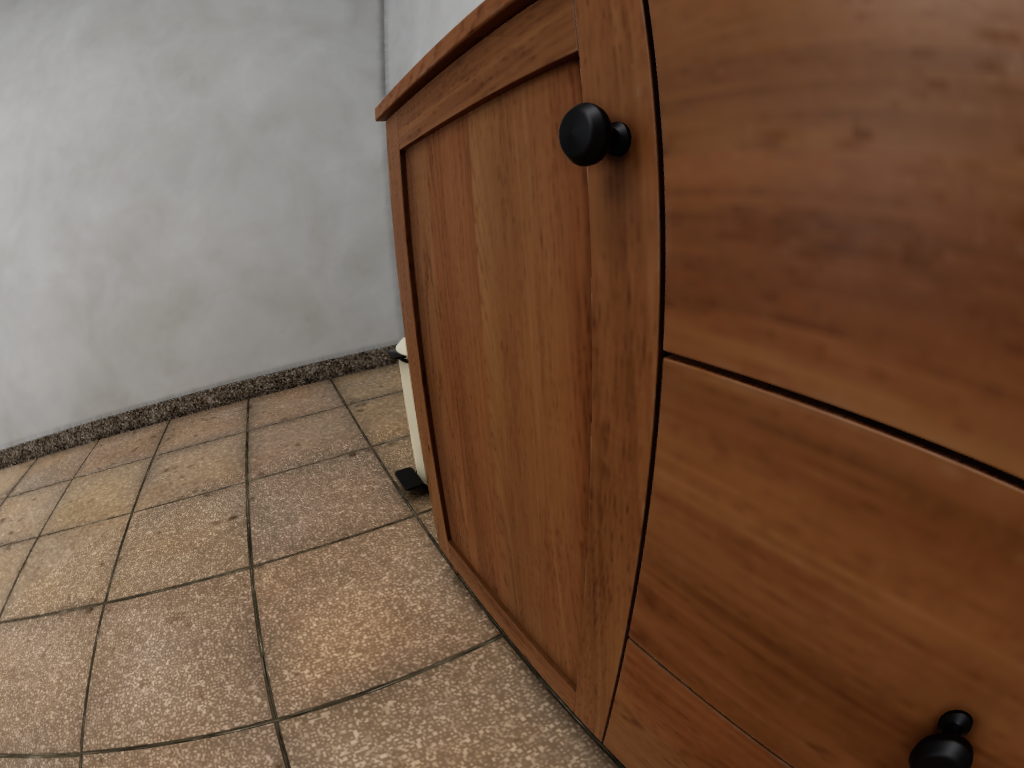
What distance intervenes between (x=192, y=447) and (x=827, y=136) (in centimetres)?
177.8

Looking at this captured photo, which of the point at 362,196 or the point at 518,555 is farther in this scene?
the point at 362,196

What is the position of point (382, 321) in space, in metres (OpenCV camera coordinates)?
(-0.608, -0.294, 2.003)

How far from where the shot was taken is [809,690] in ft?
0.534

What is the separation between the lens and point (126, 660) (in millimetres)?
481

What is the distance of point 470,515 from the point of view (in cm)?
58.5

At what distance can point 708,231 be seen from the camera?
18.0 centimetres

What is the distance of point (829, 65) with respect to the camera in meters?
0.104

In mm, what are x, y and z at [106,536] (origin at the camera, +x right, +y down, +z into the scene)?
(-1117, 420, 800)

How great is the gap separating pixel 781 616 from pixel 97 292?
2218 mm

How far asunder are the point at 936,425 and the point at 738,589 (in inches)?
5.61

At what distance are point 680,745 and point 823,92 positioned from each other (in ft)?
1.466

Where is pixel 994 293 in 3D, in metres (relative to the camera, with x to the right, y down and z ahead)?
(0.157, -0.029, 0.079)

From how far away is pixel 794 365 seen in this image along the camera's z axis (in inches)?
6.27

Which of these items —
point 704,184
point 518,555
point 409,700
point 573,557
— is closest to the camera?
point 704,184

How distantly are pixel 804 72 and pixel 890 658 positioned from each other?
0.255m

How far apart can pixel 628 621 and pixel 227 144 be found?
205.5cm

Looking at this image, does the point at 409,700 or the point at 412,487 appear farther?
the point at 412,487

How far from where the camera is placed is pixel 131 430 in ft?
4.770

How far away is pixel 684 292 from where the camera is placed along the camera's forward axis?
202 mm

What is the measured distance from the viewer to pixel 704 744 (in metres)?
0.242

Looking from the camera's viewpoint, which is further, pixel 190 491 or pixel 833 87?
pixel 190 491

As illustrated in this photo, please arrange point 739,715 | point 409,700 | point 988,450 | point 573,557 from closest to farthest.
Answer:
point 988,450 → point 739,715 → point 573,557 → point 409,700
